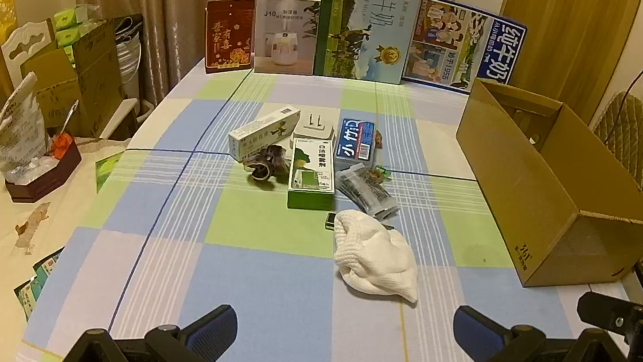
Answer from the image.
width (the green spray box at [311, 181]):
5.4 cm.
estimated depth of the green spray box at [311, 181]:
39.5 cm.
